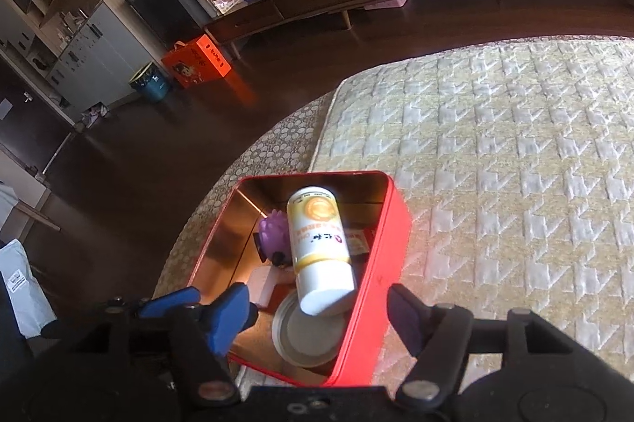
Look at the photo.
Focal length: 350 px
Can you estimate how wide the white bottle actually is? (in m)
0.04 meters.
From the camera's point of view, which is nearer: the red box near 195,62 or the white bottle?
The white bottle.
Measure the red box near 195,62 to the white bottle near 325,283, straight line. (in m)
2.20 meters.
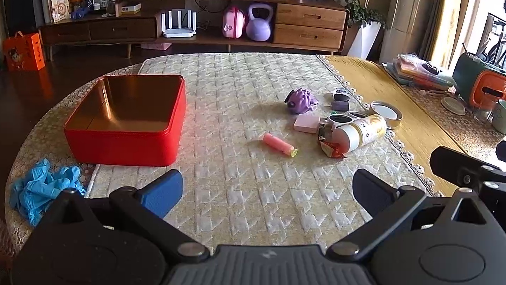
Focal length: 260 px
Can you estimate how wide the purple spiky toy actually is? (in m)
0.05 meters.
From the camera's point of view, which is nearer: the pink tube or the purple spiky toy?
The pink tube.
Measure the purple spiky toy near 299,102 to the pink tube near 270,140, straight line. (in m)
0.11 meters.
